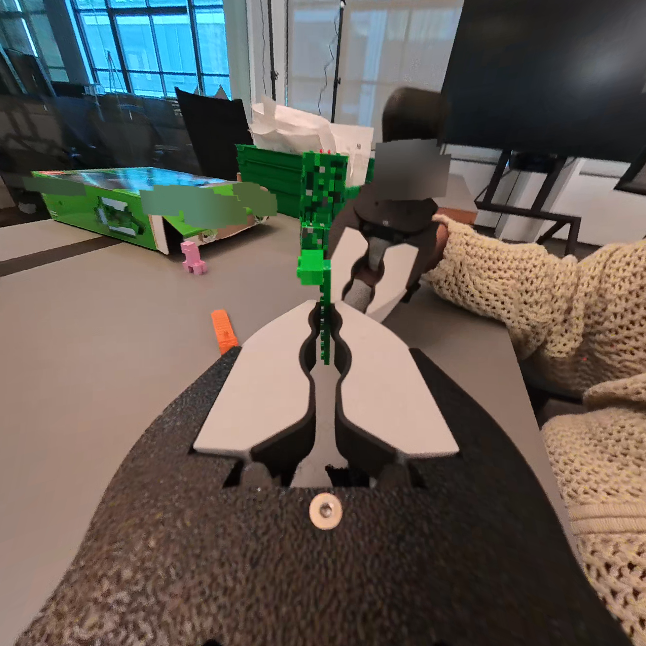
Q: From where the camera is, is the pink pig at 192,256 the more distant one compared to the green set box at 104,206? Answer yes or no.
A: no
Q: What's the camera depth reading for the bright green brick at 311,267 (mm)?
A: 109 millimeters
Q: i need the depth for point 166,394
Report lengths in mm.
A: 200 millimeters
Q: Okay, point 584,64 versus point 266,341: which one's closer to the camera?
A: point 266,341
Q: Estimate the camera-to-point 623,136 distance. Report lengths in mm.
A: 1931 millimeters
